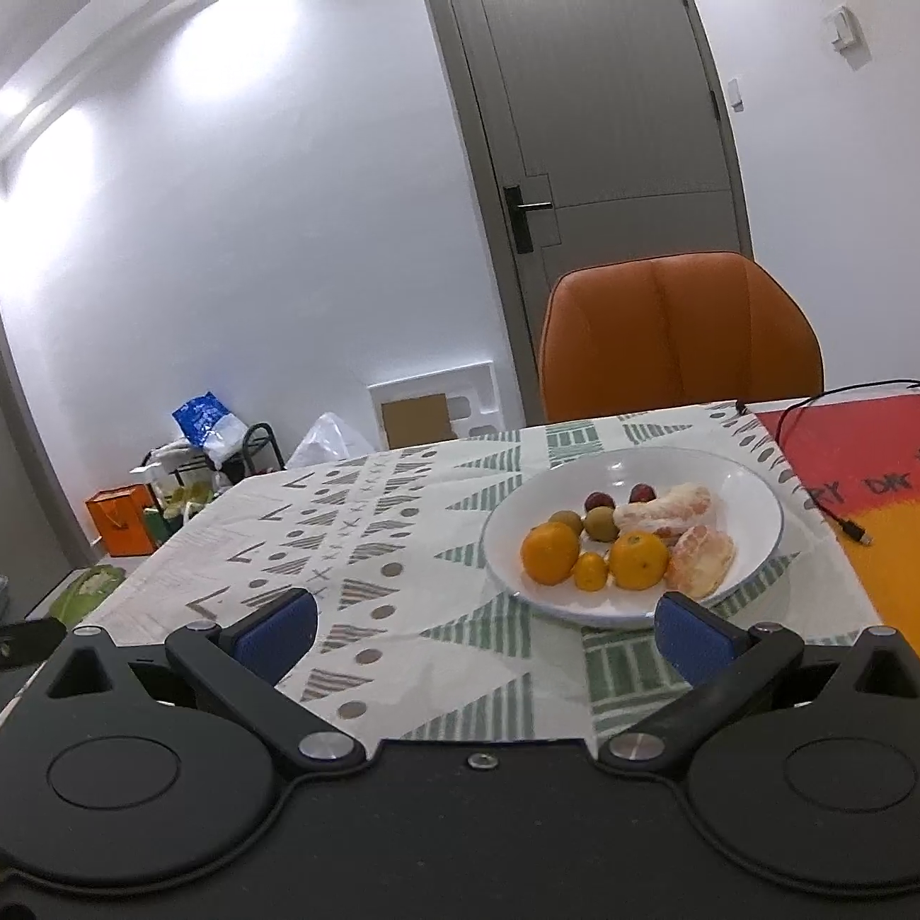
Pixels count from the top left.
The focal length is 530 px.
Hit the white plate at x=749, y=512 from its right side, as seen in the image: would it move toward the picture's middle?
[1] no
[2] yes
[2]
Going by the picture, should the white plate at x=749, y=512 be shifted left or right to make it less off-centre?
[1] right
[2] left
[2]
